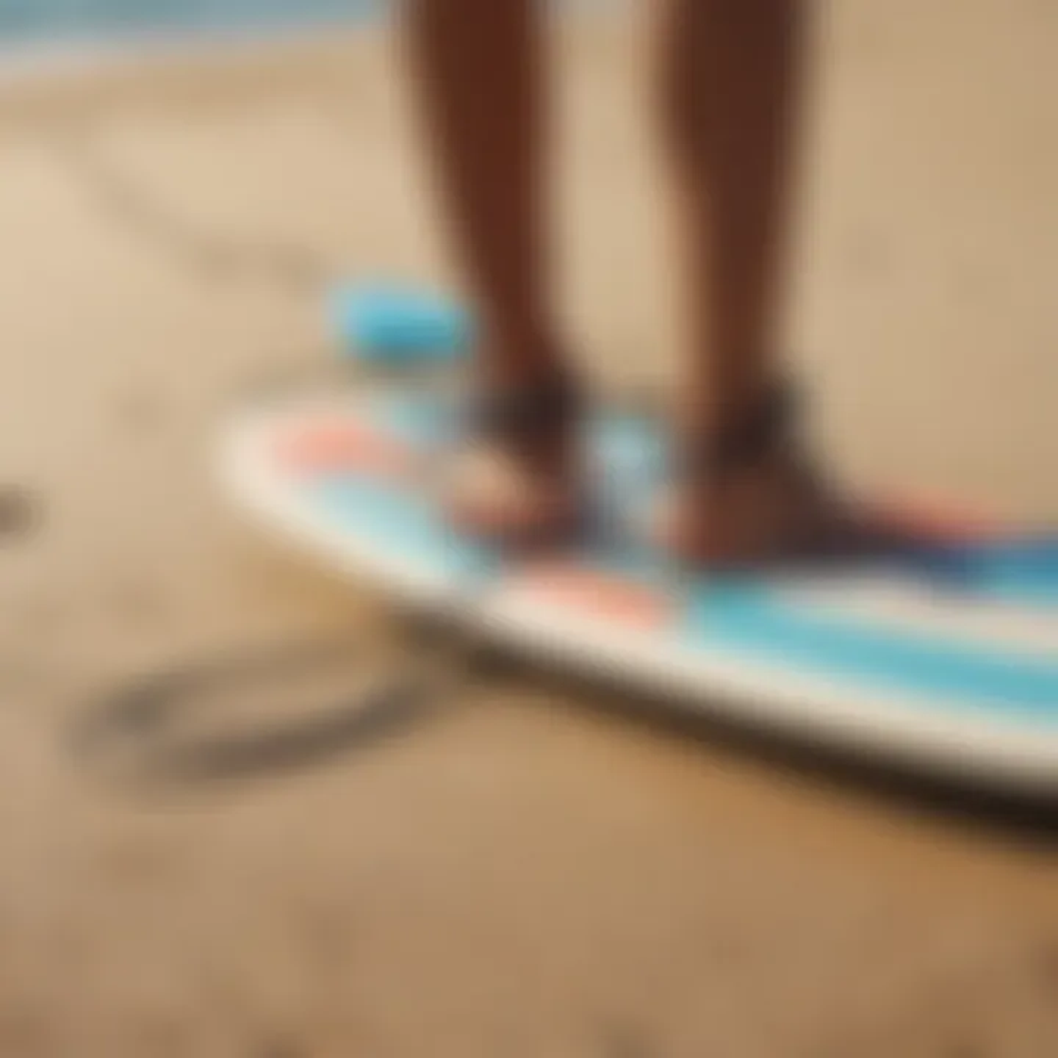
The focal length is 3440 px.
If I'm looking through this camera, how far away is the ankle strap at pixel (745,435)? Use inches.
114.1 in, roughly.
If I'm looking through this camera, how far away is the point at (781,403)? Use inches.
114.7 in, roughly.
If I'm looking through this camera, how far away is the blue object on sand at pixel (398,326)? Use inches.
146.9 in, roughly.
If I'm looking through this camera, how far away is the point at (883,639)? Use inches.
111.7 in, roughly.
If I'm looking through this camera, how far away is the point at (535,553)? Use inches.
119.7 in, roughly.
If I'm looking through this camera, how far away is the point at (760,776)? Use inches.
109.9 in, roughly.
